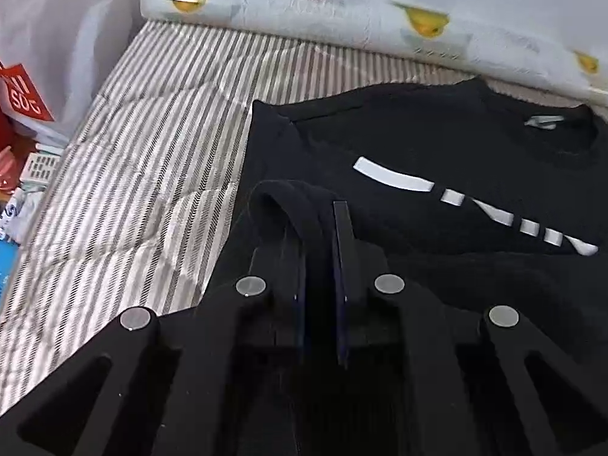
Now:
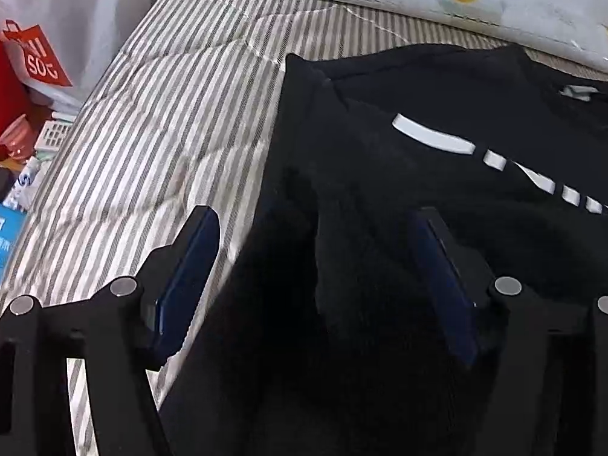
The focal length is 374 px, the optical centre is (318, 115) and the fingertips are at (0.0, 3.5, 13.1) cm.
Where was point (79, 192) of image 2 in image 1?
[65, 232]
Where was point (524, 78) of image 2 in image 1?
[485, 112]
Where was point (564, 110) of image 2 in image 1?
[526, 141]
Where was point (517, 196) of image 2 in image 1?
[474, 233]
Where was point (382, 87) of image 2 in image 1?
[346, 128]
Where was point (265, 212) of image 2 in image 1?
[233, 252]
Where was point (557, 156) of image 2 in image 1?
[518, 188]
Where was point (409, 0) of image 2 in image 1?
[375, 37]
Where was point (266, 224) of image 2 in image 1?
[233, 263]
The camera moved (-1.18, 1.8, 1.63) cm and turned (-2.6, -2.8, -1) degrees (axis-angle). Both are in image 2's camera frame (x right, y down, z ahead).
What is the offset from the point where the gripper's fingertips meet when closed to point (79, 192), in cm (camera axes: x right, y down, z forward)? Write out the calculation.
In image 1: (65, 232)
Lens distortion: too large to triangulate
Depth ≈ 19.7 cm
Right of the camera ≈ -15.1 cm
Down from the camera ≈ 4.9 cm
From the fingertips = (right, down, depth) - fingertips = (-15.1, 4.9, 19.7) - (0.0, 3.5, 13.1) = (-15.1, 1.4, 6.6) cm
If I closed now, would that point be between the fingertips? no
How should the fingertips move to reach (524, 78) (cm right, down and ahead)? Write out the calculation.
In image 1: (485, 112)
Lens distortion: too large to triangulate
Depth ≈ 29.6 cm
Right of the camera ≈ 18.3 cm
Down from the camera ≈ -3.2 cm
From the fingertips = (right, down, depth) - fingertips = (18.3, -3.2, 29.6) - (0.0, 3.5, 13.1) = (18.3, -6.7, 16.5) cm
If I closed now, would that point be between the fingertips? no
